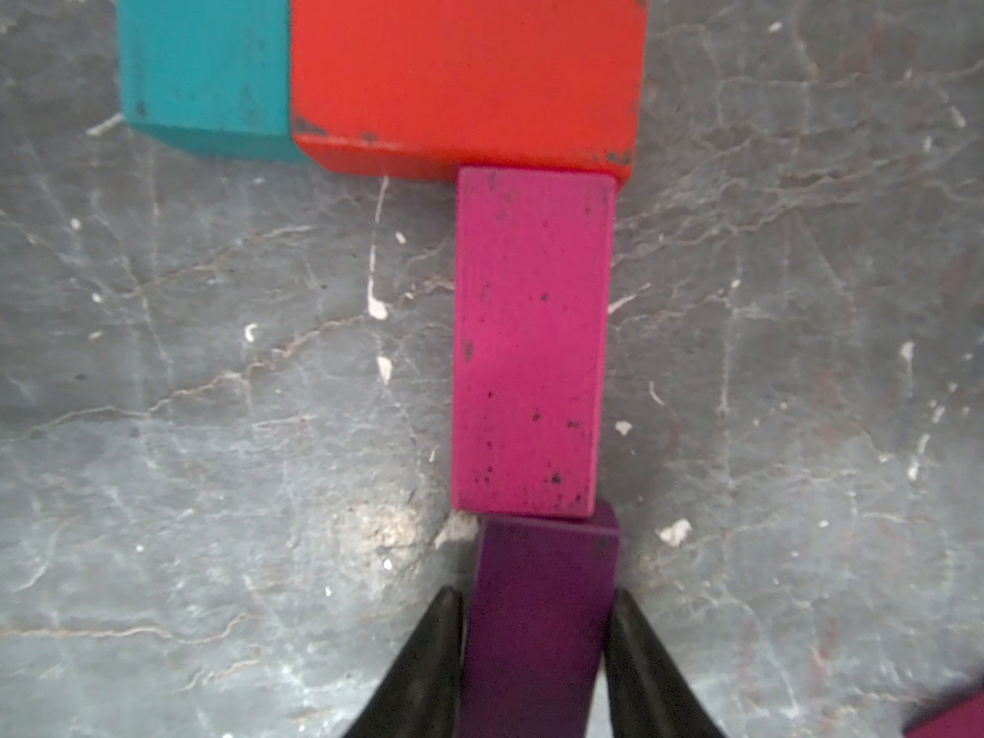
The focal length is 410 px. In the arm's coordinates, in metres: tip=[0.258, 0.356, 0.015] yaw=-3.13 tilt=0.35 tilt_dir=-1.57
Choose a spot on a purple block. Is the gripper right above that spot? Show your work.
Purple block: pixel (539, 626)
Going straight down, the gripper lands at: (541, 605)
Gap right in the picture: about 0.000 m
Gap up in the picture: about 0.005 m (measured parallel to the ground, though from here the point appears below the landing spot)
Picture right, in the arm's axes = (cos(yaw), sin(yaw)) = (cos(-3.13), sin(-3.13)) = (-1.000, -0.012)
Picture up, in the arm's axes = (-sin(yaw), cos(yaw)) = (0.012, -1.000)
Move = gap right * picture right + gap up * picture up = 0.000 * (-1.000, -0.012) + 0.005 * (0.012, -1.000) = (0.000, -0.005) m
Target = tip + move = (0.258, 0.356) + (0.000, -0.005) = (0.258, 0.351) m
Distance to move = sqrt(0.000^2 + (-0.005)^2) = 0.005 m
Lined up (within 0.02 m)? 0.005 < 0.02, so yes
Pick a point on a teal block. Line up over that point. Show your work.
Teal block: pixel (205, 69)
Going straight down, the gripper lands at: (541, 605)
Gap right in the picture: about -0.056 m
Gap up in the picture: about 0.100 m
Picture right, in the arm's axes = (cos(yaw), sin(yaw)) = (cos(-3.13), sin(-3.13)) = (-1.000, -0.012)
Picture up, in the arm's axes = (-sin(yaw), cos(yaw)) = (0.012, -1.000)
Move = gap right * picture right + gap up * picture up = -0.056 * (-1.000, -0.012) + 0.100 * (0.012, -1.000) = (0.057, -0.099) m
Target = tip + move = (0.258, 0.356) + (0.057, -0.099) = (0.315, 0.257) m
Distance to move = sqrt(0.057^2 + (-0.099)^2) = 0.114 m
Lined up to begin with (within 0.02 m)? 0.114 >= 0.02, so no
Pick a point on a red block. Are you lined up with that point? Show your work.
Red block: pixel (468, 83)
Going straight down, the gripper lands at: (541, 605)
Gap right in the picture: about -0.012 m
Gap up in the picture: about 0.097 m
Picture right, in the arm's axes = (cos(yaw), sin(yaw)) = (cos(-3.13), sin(-3.13)) = (-1.000, -0.012)
Picture up, in the arm's axes = (-sin(yaw), cos(yaw)) = (0.012, -1.000)
Move = gap right * picture right + gap up * picture up = -0.012 * (-1.000, -0.012) + 0.097 * (0.012, -1.000) = (0.013, -0.097) m
Target = tip + move = (0.258, 0.356) + (0.013, -0.097) = (0.271, 0.259) m
Distance to move = sqrt(0.013^2 + (-0.097)^2) = 0.098 m
Lined up (within 0.02 m)? 0.098 >= 0.02, so no
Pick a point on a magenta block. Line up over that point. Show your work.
Magenta block: pixel (531, 339)
Going straight down, the gripper lands at: (541, 605)
Gap right in the picture: about -0.001 m
Gap up in the picture: about 0.058 m
Picture right, in the arm's axes = (cos(yaw), sin(yaw)) = (cos(-3.13), sin(-3.13)) = (-1.000, -0.012)
Picture up, in the arm's axes = (-sin(yaw), cos(yaw)) = (0.012, -1.000)
Move = gap right * picture right + gap up * picture up = -0.001 * (-1.000, -0.012) + 0.058 * (0.012, -1.000) = (0.002, -0.058) m
Target = tip + move = (0.258, 0.356) + (0.002, -0.058) = (0.260, 0.298) m
Distance to move = sqrt(0.002^2 + (-0.058)^2) = 0.058 m
Lined up to begin with (within 0.02 m)? 0.058 >= 0.02, so no
